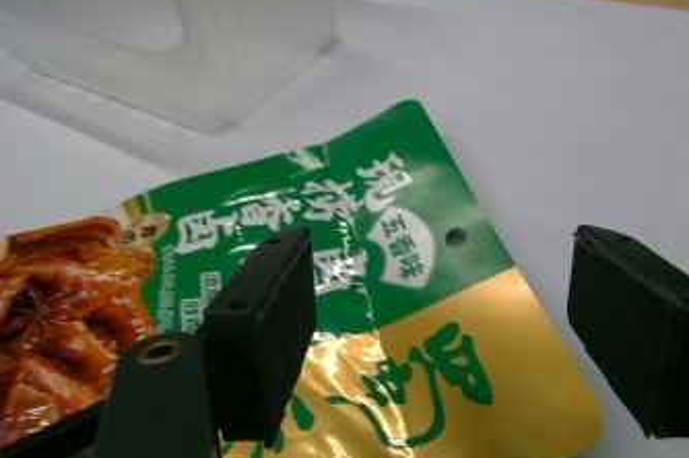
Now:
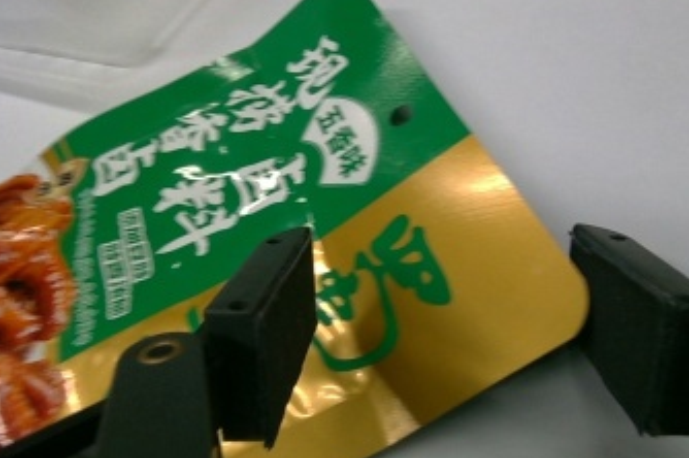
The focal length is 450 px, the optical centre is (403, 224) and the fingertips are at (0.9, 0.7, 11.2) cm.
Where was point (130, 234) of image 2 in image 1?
[210, 294]
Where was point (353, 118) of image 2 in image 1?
[414, 229]
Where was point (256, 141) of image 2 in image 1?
[326, 230]
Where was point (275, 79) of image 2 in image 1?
[345, 178]
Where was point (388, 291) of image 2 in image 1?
[437, 385]
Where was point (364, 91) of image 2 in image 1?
[424, 208]
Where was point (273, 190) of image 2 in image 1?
[337, 277]
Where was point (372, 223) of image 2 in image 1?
[426, 324]
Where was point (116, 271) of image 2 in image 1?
[195, 326]
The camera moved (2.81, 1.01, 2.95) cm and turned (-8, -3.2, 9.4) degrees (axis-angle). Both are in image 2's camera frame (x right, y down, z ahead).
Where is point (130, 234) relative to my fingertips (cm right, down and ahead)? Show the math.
In image 1: (210, 294)
Lens distortion: small
Corrected for the turn = (210, 294) rotated by (8, 3.2, -9.4) degrees = (250, 257)
Disparity in x = 250 − 130 = 120 px
Pixels from centre = 250 − 403 = -153 px
Depth = (focal length × move right − pixels from centre × move ahead) ÷ disparity = (450 × 2.81 − (-153) × 2.95) ÷ 120 = (1264.5 − (-451.35)) ÷ 120 = 1715.85 ÷ 120 = 14.3 cm
Right of the camera = (x − centre x) × depth ÷ focal length = (130 − 403) × 14.3 ÷ 450 = -8.7 cm
Down from the camera = (y − centre y) × depth ÷ focal length = (234 − 224) × 14.3 ÷ 450 = 0.3 cm
Offset = (right, down, depth) − fingertips = (-8.7, 0.3, 14.3) − (0.9, 0.7, 11.2) = (-9.6, -0.4, 3.1) cm
Between the fingers? no
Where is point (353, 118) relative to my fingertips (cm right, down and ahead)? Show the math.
In image 1: (414, 229)
Lens distortion: small
Corrected for the turn = (414, 229) rotated by (8, 3.2, -9.4) degrees = (435, 162)
Disparity in x = 435 − 353 = 82 px
Pixels from centre = 435 − 403 = 32 px
Depth = (focal length × move right − pixels from centre × move ahead) ÷ disparity = (450 × 2.81 − 32 × 2.95) ÷ 82 = (1264.5 − 94.4) ÷ 82 = 1170.1 ÷ 82 = 14.3 cm
Right of the camera = (x − centre x) × depth ÷ focal length = (353 − 403) × 14.3 ÷ 450 = -1.6 cm
Down from the camera = (y − centre y) × depth ÷ focal length = (118 − 224) × 14.3 ÷ 450 = -3.4 cm
Offset = (right, down, depth) − fingertips = (-1.6, -3.4, 14.3) − (0.9, 0.7, 11.2) = (-2.5, -4.1, 3.1) cm
Between the fingers? no
